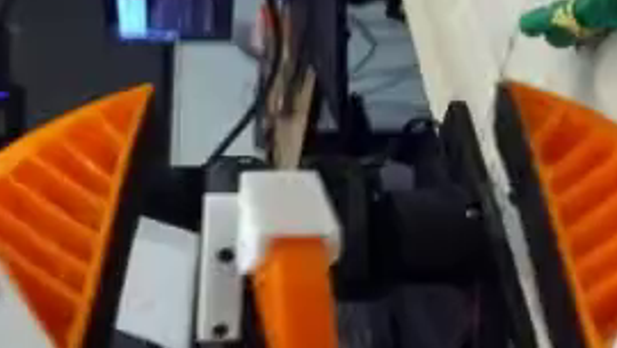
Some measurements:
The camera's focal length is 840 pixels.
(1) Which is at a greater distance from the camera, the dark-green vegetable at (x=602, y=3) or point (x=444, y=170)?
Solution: Point (x=444, y=170)
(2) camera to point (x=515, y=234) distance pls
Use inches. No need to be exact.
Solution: 21 inches
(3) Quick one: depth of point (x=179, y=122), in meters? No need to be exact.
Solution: 1.93 meters
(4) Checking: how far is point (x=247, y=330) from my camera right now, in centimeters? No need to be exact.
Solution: 40 centimeters
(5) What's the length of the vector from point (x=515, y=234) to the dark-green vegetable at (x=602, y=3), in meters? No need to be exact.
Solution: 0.20 meters
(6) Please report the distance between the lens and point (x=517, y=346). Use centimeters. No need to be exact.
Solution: 52 centimeters
